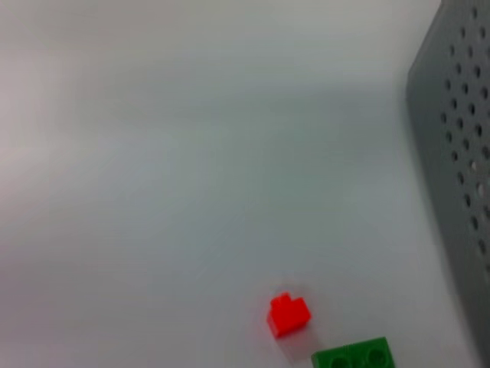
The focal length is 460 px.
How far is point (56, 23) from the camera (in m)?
0.279
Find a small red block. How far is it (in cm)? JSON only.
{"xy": [289, 314], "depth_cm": 19.5}
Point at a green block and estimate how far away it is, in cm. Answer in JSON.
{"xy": [354, 356], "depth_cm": 19.3}
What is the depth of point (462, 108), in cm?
19.4
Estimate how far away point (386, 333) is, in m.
0.208
